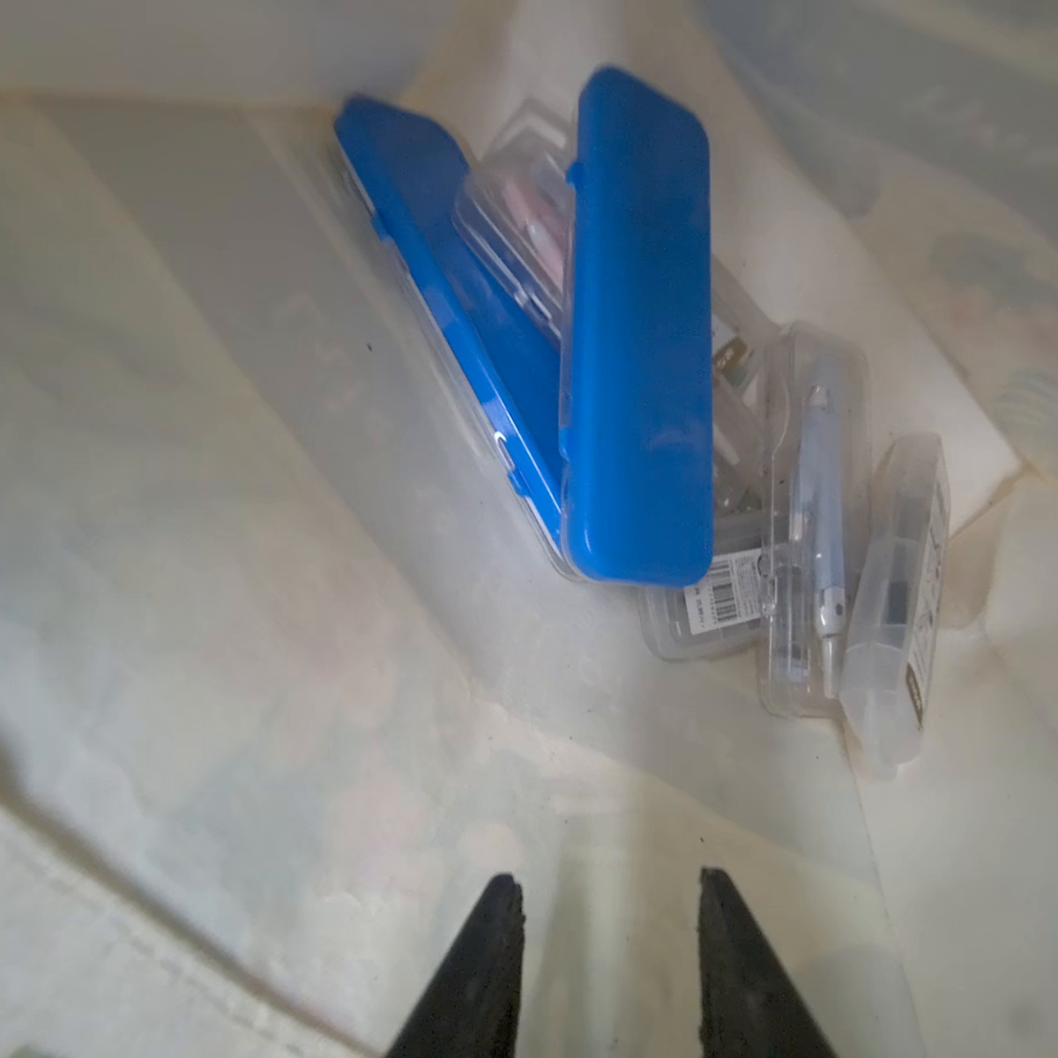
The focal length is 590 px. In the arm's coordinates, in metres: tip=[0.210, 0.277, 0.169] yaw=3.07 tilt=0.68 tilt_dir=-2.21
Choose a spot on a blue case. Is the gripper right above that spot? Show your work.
Blue case: pixel (635, 350)
Going straight down, the gripper lands at: (508, 791)
Gap right in the image ≈ 0.041 m
Gap up in the image ≈ 0.121 m
Image right, in the arm's axes = (cos(yaw), sin(yaw)) = (cos(3.07), sin(3.07)) = (-0.997, 0.072)
Image up, in the arm's axes = (-sin(yaw), cos(yaw)) = (-0.072, -0.997)
Move = gap right * image right + gap up * image up = 0.041 * (-0.997, 0.072) + 0.121 * (-0.072, -0.997) = (-0.050, -0.118) m
New position = tip + move = (0.210, 0.277) + (-0.050, -0.118) = (0.160, 0.159) m
Distance to move = sqrt((-0.050)^2 + (-0.118)^2) = 0.128 m
Lined up (within 0.02 m)? 0.128 >= 0.02, so no
